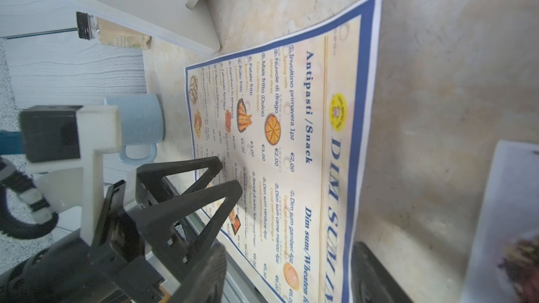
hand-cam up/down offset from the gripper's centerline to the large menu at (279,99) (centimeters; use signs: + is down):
-3.8
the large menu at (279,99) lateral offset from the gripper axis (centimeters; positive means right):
-0.8
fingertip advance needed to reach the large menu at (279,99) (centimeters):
7.9
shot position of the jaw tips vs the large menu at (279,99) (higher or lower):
lower
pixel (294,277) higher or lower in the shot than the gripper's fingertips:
lower
